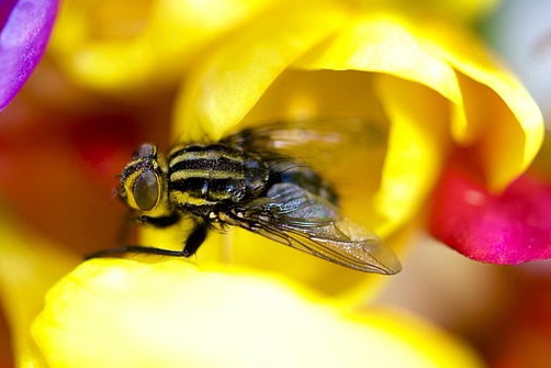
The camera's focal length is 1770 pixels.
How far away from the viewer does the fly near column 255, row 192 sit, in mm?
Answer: 75 millimeters
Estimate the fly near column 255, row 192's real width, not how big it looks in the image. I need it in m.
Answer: 0.004 meters
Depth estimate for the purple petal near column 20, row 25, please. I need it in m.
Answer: 0.064 meters
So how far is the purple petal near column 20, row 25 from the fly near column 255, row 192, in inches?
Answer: 0.6 inches
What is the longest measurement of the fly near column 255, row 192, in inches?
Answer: 0.5 inches
